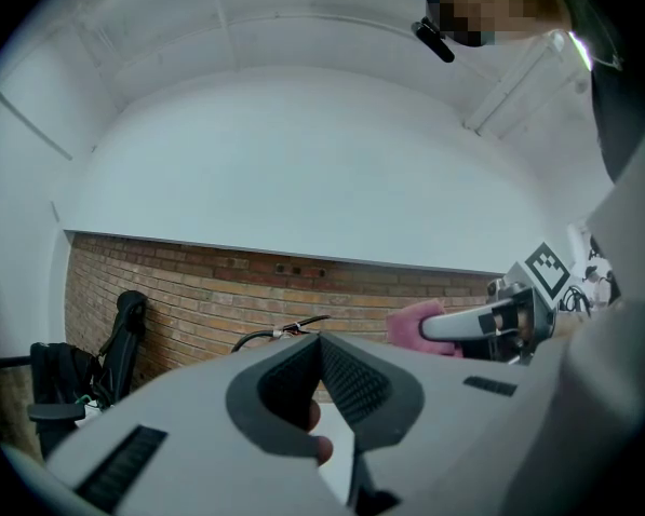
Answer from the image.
camera depth of the point at x=232, y=181: 0.64 meters.
the cloth @ x=412, y=323 depth (from camera): 0.16 meters.
range the point at x=435, y=267 to the cloth @ x=412, y=323: 0.66 meters.
